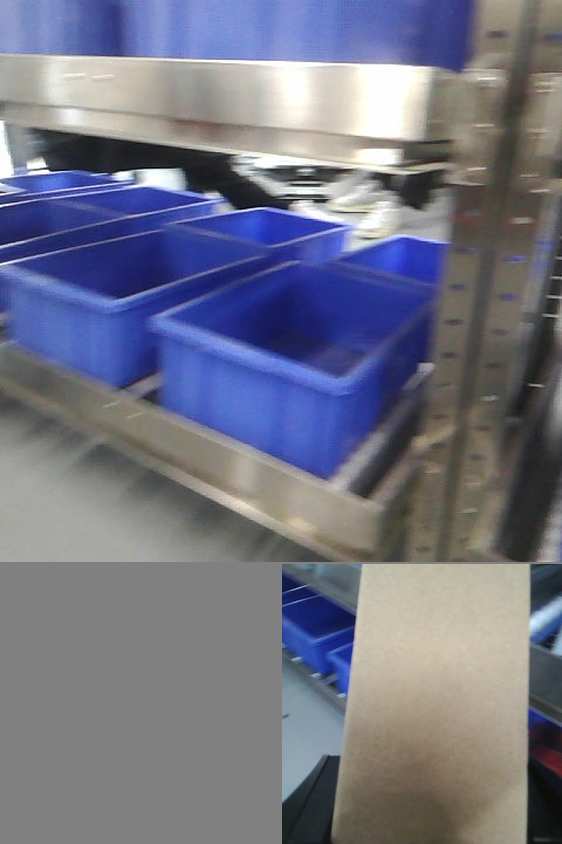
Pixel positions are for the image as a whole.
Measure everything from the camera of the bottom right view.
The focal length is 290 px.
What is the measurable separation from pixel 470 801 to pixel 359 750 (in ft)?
0.112

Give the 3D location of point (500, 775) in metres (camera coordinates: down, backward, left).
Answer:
(0.020, -0.083, -0.022)

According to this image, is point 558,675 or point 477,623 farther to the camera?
point 558,675

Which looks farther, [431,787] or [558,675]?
[558,675]

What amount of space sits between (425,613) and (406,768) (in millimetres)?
46

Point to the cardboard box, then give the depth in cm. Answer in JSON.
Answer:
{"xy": [438, 681], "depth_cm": 8.5}

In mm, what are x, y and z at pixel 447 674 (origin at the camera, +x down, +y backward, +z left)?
(-9, -85, -8)

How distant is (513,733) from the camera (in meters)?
0.085

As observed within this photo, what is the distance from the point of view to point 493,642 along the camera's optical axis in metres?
0.086

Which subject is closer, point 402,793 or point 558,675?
point 402,793

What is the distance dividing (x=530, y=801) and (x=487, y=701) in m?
0.036

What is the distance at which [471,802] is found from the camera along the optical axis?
8.2cm

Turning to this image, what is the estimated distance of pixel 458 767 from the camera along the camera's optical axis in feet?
0.270

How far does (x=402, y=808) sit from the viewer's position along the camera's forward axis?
82 millimetres

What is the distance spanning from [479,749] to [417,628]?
0.040 m

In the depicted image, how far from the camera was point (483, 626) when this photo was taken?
0.087 meters

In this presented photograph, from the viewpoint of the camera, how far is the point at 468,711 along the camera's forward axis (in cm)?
8.4

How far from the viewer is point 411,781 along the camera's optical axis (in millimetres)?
82
